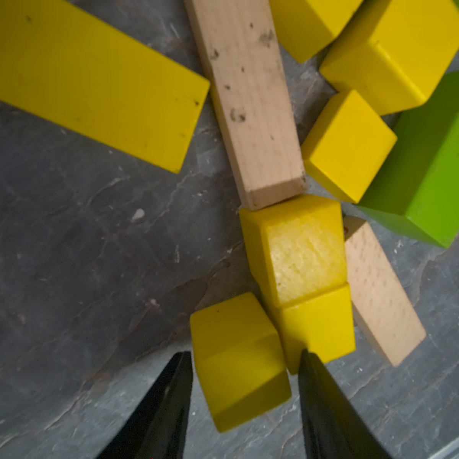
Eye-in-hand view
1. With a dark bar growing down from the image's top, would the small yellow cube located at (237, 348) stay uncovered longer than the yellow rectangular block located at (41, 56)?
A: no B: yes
B
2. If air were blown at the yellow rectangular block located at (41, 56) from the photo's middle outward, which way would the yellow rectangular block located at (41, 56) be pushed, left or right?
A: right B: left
B
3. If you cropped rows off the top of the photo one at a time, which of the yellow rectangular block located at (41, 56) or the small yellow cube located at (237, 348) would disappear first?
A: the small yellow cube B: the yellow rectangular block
B
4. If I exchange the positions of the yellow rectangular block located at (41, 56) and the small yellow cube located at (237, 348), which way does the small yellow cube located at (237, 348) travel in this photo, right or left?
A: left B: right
A
